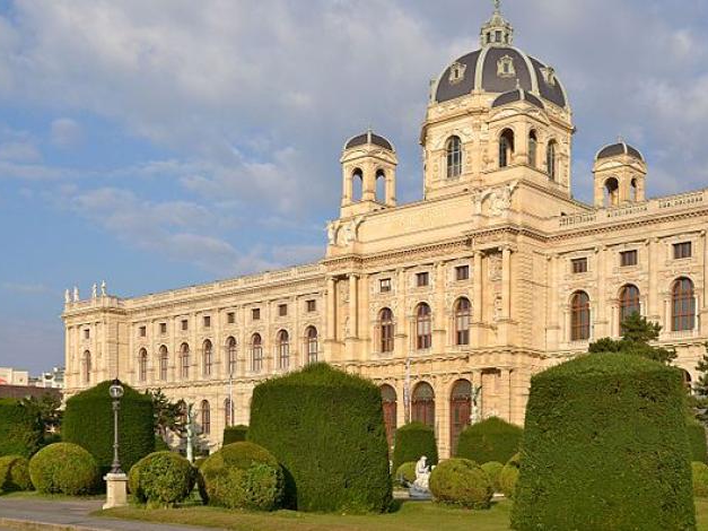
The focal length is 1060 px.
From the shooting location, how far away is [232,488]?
29.3 m

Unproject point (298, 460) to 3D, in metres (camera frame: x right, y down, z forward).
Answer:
(-1.59, 5.61, 30.51)

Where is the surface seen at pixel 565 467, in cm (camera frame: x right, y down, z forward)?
(460, 439, 2292)

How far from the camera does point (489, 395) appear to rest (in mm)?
69789

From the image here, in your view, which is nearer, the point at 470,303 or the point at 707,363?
the point at 707,363

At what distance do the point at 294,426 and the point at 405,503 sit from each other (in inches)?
261

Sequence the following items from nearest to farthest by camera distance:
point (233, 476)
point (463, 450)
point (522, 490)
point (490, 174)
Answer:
point (522, 490) < point (233, 476) < point (463, 450) < point (490, 174)

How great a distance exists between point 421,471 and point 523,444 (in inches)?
718

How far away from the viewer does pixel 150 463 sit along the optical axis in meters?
31.3

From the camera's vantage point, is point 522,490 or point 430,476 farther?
point 430,476

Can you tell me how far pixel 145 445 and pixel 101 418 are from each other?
204 cm

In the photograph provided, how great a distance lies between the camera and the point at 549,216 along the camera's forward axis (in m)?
73.7

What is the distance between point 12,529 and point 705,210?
1879 inches

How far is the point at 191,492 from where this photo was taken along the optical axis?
32.4 m

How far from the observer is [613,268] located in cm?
6895

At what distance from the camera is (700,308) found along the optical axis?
208 feet

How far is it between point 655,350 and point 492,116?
2562 cm

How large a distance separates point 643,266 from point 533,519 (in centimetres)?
4673

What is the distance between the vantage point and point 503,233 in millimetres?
69828

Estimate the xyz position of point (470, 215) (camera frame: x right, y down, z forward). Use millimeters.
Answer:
(8181, -3534, 74186)

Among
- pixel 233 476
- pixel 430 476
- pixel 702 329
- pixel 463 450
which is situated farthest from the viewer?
pixel 702 329

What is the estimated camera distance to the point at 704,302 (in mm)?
63281

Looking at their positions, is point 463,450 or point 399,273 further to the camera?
point 399,273
